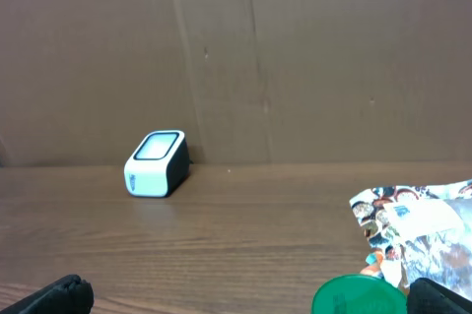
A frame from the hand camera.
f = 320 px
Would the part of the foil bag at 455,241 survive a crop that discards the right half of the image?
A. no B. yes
A. no

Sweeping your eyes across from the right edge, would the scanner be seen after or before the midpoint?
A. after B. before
A. after

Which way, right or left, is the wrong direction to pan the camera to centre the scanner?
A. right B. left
A. right

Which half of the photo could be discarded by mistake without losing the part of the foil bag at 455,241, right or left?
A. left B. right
A. left

